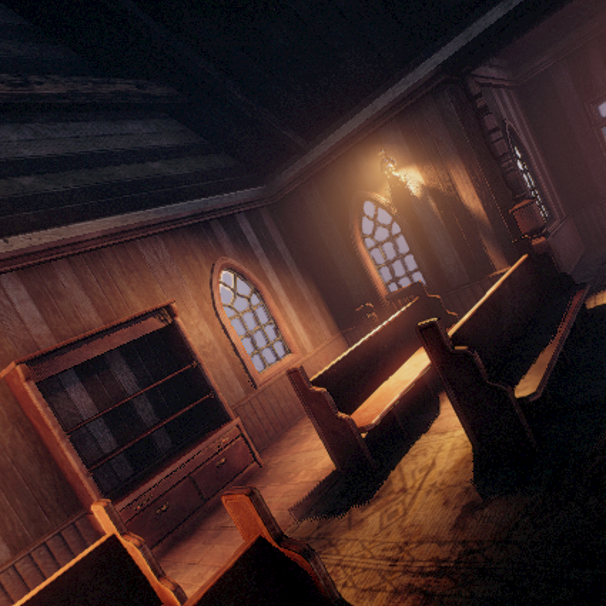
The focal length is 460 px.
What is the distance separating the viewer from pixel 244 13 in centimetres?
665

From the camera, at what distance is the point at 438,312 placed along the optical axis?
672 centimetres

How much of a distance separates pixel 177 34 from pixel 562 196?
314 inches

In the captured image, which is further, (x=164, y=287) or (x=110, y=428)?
(x=164, y=287)

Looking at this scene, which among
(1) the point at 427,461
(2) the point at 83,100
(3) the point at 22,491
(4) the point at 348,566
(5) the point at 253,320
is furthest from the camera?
(5) the point at 253,320

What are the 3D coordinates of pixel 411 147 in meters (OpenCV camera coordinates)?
(1.75, -2.46, 7.18)

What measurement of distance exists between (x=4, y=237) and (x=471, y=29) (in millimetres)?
6478

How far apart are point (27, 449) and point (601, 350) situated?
641 cm

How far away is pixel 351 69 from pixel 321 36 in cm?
64

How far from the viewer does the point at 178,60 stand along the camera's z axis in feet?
23.5

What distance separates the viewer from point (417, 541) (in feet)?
10.3

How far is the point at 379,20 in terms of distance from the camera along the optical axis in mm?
6401

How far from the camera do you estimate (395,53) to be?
6.77 metres

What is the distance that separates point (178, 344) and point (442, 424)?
3845 mm

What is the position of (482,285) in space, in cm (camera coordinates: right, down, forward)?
(294, -27, 712)

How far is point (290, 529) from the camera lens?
4318mm

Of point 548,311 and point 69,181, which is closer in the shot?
point 548,311

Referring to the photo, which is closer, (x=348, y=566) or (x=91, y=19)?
(x=348, y=566)

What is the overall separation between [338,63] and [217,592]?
7127mm

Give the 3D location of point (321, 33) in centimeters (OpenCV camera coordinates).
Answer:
(31, -384, 670)

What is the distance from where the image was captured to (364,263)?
8390 millimetres

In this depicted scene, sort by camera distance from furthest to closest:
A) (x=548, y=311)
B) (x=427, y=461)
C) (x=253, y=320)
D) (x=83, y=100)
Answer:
(x=253, y=320) > (x=83, y=100) > (x=548, y=311) > (x=427, y=461)

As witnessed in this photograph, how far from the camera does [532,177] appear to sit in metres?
8.38
